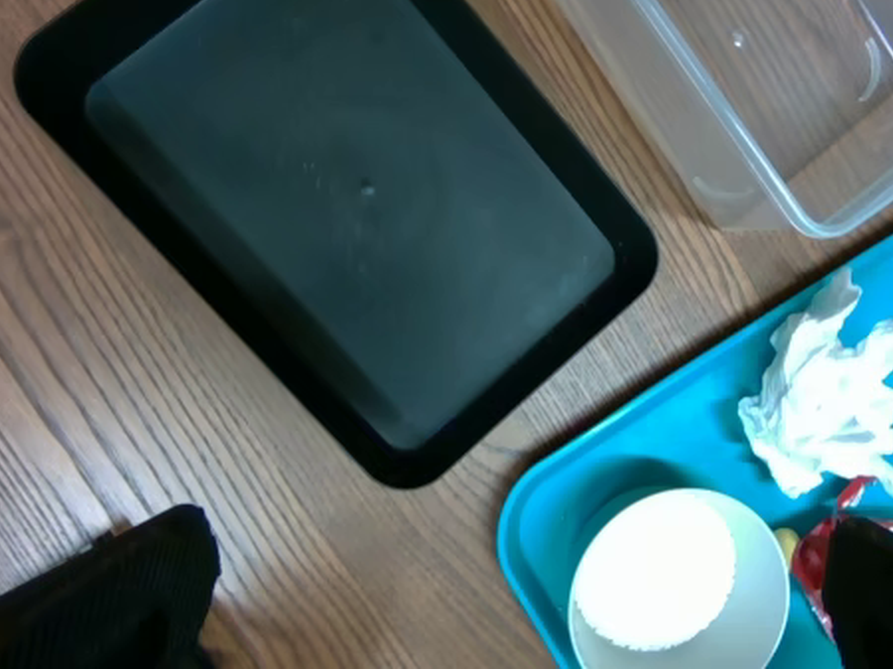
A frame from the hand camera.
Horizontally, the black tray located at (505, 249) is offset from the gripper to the left.
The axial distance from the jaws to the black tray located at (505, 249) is 27 centimeters.
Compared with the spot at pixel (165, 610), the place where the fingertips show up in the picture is higher.
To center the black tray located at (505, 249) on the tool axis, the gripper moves 1 centimeter to the left and 5 centimeters down.
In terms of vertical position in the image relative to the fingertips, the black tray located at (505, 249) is further up.
